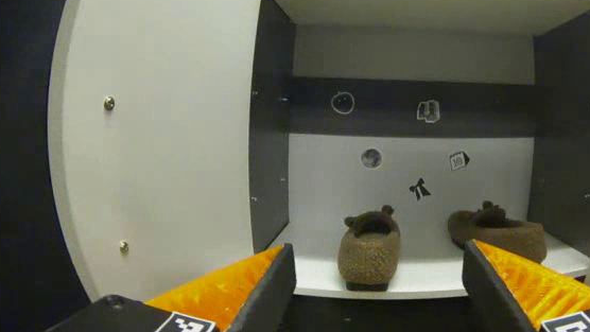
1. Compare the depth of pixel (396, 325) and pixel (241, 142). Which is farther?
pixel (396, 325)
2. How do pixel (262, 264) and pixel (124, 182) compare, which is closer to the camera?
pixel (262, 264)
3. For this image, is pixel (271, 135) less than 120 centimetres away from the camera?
Yes
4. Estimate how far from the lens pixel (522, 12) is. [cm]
40.3
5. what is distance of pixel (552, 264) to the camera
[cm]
39.3
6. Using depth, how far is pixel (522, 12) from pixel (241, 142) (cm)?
49.4
